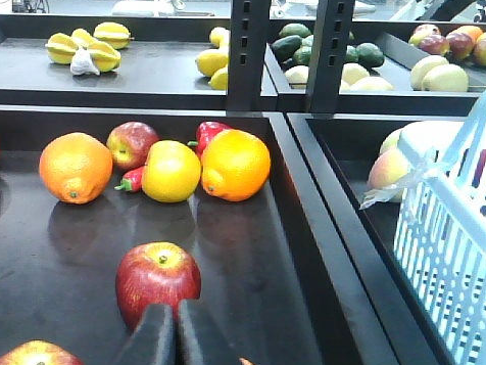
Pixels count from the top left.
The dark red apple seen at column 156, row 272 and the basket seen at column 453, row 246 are 9.6 inches apart.
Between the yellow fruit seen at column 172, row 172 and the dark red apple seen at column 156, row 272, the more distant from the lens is the yellow fruit.
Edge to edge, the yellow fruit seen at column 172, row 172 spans 2.8 inches.
